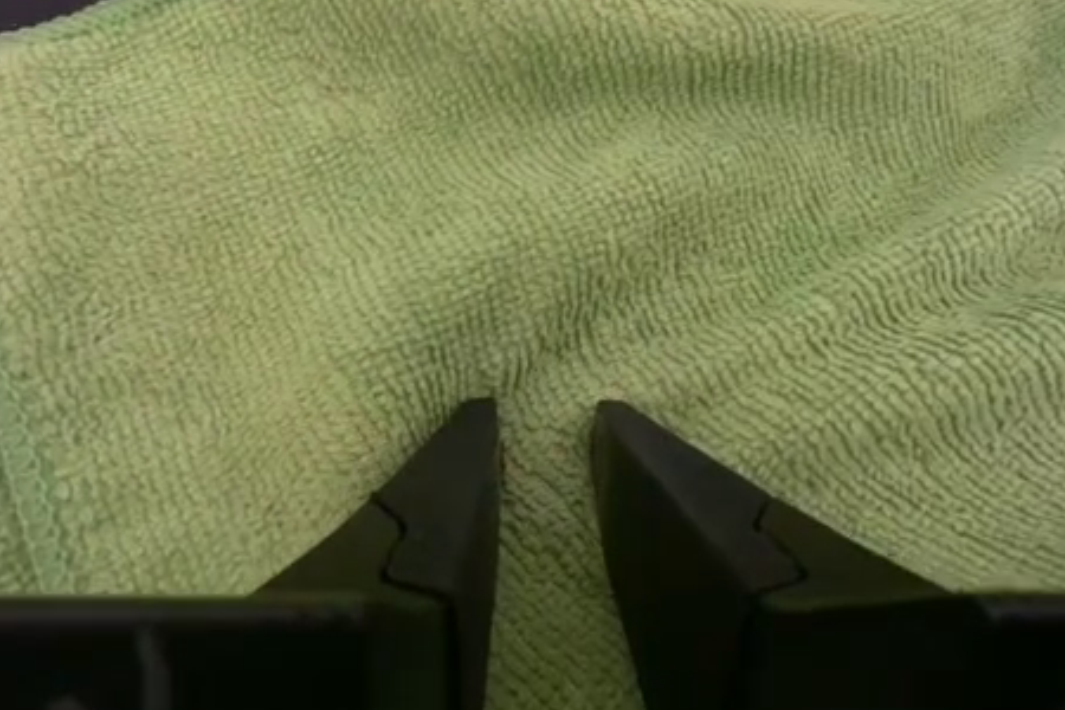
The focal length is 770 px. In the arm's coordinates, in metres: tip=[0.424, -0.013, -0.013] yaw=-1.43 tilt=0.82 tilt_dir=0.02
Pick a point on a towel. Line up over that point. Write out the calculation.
Towel: pixel (540, 382)
Going straight down, the gripper lands at: (548, 440)
Offset right in the picture ≈ -0.002 m
Offset up in the picture ≈ 0.007 m
Picture right, in the arm's axes = (cos(yaw), sin(yaw)) = (cos(-1.43), sin(-1.43)) = (0.140, -0.990)
Picture up, in the arm's axes = (-sin(yaw), cos(yaw)) = (0.990, 0.140)
Move = offset right × picture right + offset up × picture up = -0.002 × (0.140, -0.990) + 0.007 × (0.990, 0.140) = (0.007, 0.003) m
Target = tip + move = (0.424, -0.013) + (0.007, 0.003) = (0.431, -0.010) m
Distance to move = √(0.007² + 0.003²) = 0.008 m
Lined up to begin with (within 0.02 m)? 0.008 < 0.02, so yes
